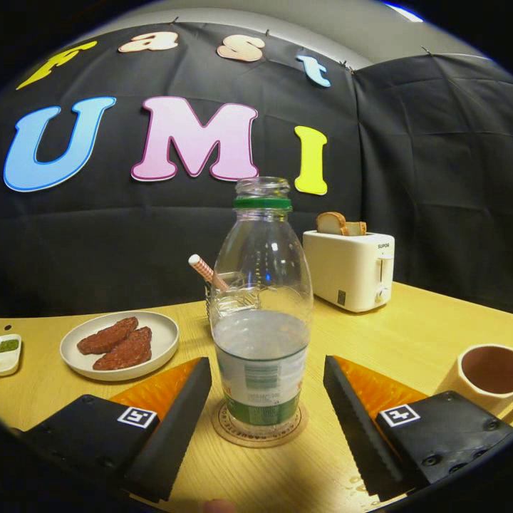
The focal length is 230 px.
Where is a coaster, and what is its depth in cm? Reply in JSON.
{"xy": [226, 429], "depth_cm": 15.1}
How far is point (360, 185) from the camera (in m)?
0.946
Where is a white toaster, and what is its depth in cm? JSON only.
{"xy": [349, 261], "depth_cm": 40.9}
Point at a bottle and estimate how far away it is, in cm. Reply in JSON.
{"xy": [261, 312], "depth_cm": 11.4}
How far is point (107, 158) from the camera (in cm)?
37.1
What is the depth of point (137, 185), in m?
0.431
